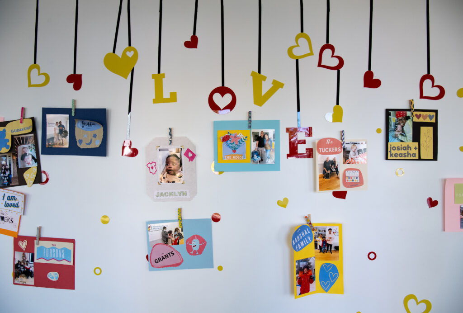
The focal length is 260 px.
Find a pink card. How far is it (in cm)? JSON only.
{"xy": [44, 262], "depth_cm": 117.7}
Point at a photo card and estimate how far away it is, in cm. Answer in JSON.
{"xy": [411, 135], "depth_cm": 114.9}
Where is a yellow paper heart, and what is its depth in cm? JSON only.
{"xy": [121, 61], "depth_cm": 115.3}
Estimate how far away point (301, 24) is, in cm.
114.1
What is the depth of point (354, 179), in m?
1.147
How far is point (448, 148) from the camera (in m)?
1.165
